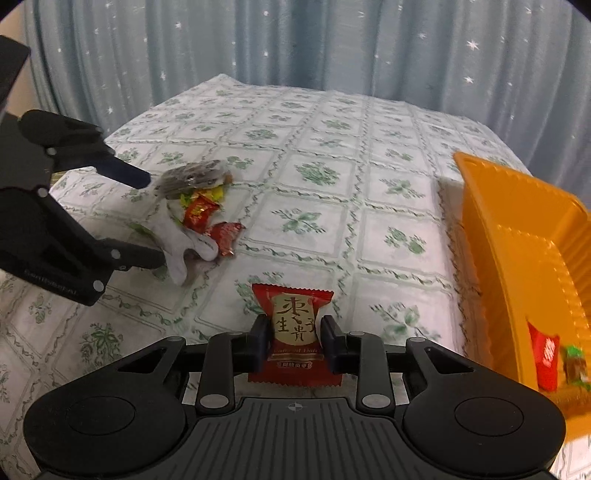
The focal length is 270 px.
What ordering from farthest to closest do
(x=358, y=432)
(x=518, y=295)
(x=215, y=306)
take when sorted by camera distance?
(x=215, y=306), (x=518, y=295), (x=358, y=432)

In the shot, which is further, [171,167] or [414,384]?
[171,167]

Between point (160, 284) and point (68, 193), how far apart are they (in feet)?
0.90

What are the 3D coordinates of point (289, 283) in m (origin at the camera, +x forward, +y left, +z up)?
(0.205, 0.004, -0.021)

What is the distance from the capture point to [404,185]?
0.977 ft

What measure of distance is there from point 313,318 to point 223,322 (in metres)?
0.08

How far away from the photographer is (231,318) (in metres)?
0.18

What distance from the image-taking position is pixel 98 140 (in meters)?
0.17

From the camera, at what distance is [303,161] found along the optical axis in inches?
12.84

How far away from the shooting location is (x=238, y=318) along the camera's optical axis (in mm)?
184

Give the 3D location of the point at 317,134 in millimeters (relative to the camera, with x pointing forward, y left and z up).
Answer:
(388, -34, 183)

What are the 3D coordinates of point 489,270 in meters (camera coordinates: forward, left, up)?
(0.165, -0.142, -0.011)

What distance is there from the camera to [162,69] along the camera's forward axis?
0.68m

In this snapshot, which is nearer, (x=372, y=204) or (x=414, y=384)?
(x=414, y=384)

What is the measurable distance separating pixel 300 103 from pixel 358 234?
0.40 m

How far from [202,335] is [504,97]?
0.89m

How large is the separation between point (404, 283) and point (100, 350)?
237 mm

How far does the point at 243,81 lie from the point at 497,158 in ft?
2.24

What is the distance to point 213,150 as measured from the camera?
35.4 cm

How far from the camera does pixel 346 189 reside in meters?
0.29

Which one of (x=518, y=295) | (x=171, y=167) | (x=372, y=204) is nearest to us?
(x=518, y=295)

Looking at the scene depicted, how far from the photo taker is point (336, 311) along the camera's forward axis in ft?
0.62

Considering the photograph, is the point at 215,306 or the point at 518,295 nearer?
the point at 518,295
